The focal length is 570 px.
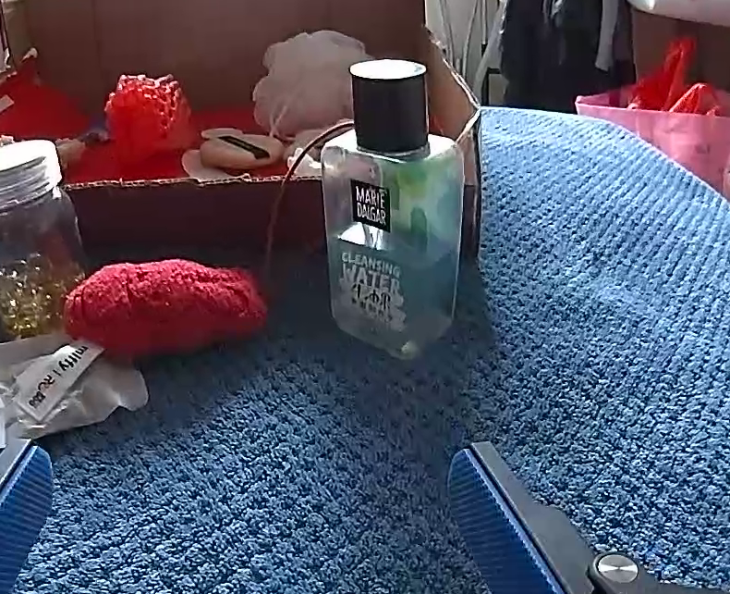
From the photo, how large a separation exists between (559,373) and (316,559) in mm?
113

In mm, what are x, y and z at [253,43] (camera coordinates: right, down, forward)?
(-86, -213, 439)

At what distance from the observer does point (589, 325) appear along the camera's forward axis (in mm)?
228

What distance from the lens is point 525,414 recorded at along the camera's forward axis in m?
0.187

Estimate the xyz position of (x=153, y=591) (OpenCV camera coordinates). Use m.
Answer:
(-0.051, 0.077, 0.126)

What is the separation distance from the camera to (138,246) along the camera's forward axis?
254 millimetres

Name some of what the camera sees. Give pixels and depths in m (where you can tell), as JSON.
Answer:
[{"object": "white bath pouf", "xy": [306, 73], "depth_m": 0.387}, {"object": "crumpled white wrapper", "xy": [54, 387], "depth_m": 0.168}, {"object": "cleansing water bottle", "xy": [391, 221]}, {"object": "red mesh ball", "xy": [149, 111]}]

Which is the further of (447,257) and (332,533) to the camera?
(447,257)

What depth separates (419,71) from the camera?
6.81 inches

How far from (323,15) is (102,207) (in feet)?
0.922

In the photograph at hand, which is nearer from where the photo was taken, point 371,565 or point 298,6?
point 371,565

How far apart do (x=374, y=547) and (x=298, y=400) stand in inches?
2.48

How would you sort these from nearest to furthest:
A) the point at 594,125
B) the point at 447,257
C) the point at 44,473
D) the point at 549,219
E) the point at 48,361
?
the point at 44,473 < the point at 48,361 < the point at 447,257 < the point at 549,219 < the point at 594,125

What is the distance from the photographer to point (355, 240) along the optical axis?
203 millimetres

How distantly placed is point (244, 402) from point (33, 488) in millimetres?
101

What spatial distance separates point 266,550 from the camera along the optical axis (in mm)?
141

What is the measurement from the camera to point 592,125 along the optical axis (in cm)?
47.8

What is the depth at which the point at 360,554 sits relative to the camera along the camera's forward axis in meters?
0.142
